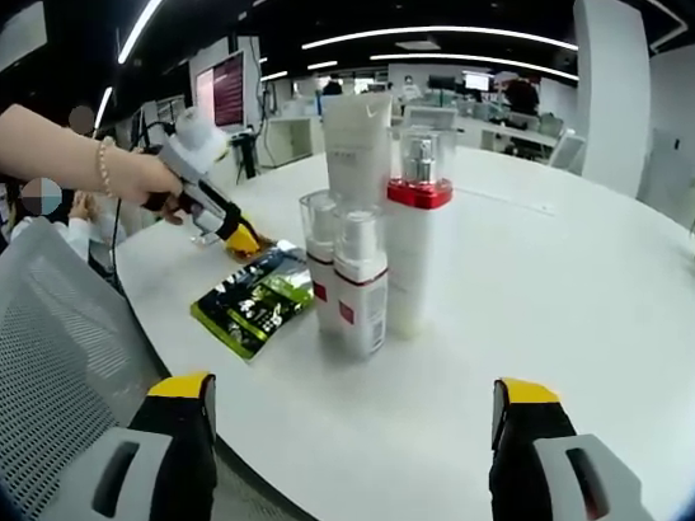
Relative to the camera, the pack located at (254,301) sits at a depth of 26.7 centimetres.
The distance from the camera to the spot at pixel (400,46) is 396.8 centimetres.
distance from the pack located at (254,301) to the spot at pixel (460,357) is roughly 20.7 centimetres
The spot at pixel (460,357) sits 20.1 centimetres from the camera.
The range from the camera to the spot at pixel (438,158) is 15.2 centimetres.
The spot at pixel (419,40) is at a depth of 367.6 centimetres.
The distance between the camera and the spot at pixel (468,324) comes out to 22.9 centimetres.
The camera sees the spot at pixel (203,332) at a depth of 23.6 centimetres.
